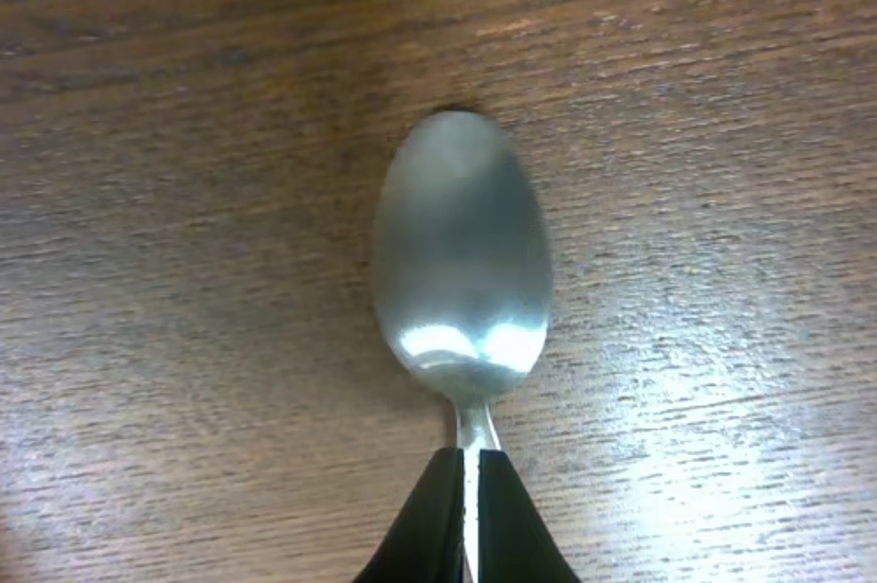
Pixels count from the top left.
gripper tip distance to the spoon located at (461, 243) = 1.5 in
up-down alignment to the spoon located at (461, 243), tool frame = up 1.5 in
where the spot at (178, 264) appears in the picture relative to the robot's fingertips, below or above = above
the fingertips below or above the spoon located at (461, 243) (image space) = below
